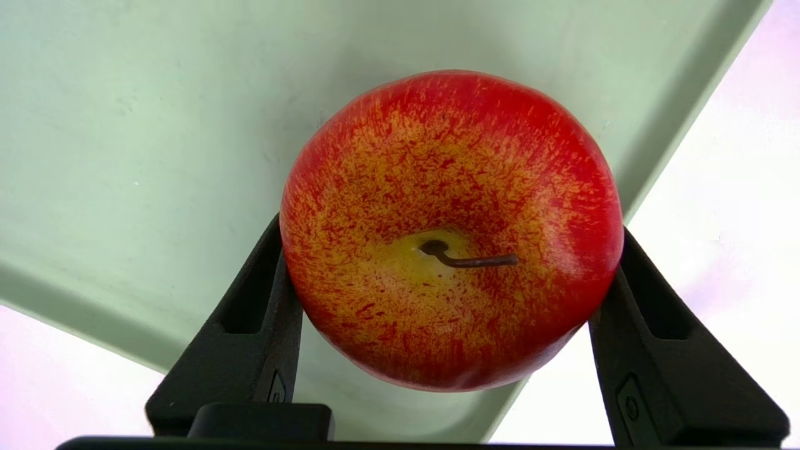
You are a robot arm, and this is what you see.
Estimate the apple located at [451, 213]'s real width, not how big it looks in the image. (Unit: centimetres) 6.7 centimetres.
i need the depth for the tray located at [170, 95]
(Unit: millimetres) 147 millimetres.
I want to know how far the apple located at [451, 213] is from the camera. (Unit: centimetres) 7.9 centimetres.
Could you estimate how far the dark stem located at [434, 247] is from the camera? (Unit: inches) 3.2 inches.
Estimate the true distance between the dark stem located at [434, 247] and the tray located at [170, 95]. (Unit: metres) 0.123 metres.
